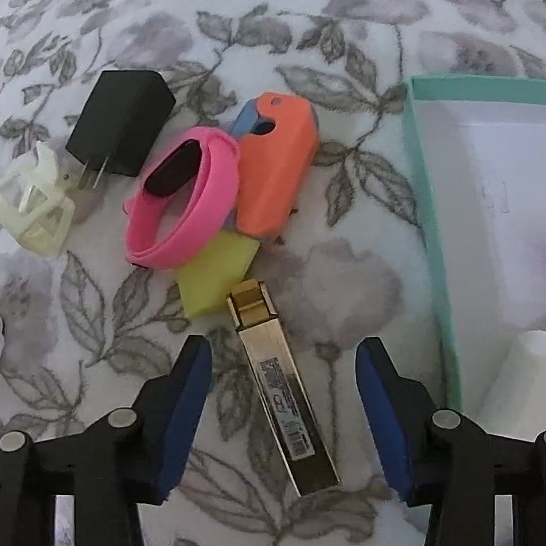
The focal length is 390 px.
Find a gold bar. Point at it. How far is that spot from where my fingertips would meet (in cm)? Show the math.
Where the fingertips would meet: pixel (283, 350), depth ≈ 12.9 cm
Gold bar: pixel (257, 323), depth ≈ 13.3 cm
Ahead = object depth - fingertip depth = 13.3 - 12.9 = 0.4 cm
Right of the fingertips ≈ -0.9 cm
Down from the fingertips ≈ -0.9 cm
Distance = √(ahead² + right² + down²) = √(0.4² + (-0.9)² + (-0.9)²) = 1.3 cm
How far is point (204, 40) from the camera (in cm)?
22.0
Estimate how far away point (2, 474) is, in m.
0.052
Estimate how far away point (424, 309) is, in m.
0.146
